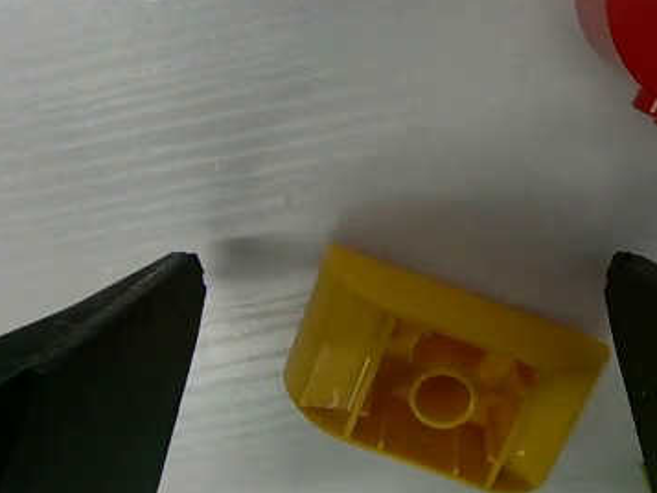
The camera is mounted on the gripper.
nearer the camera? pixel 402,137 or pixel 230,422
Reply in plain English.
Should be pixel 402,137.

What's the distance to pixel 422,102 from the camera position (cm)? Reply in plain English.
That's 14.3 cm.

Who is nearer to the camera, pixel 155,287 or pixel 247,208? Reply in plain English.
That would be pixel 155,287.

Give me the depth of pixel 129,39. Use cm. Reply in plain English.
Roughly 14.8 cm from the viewpoint.

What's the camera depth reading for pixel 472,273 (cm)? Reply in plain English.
15.5 cm from the camera.

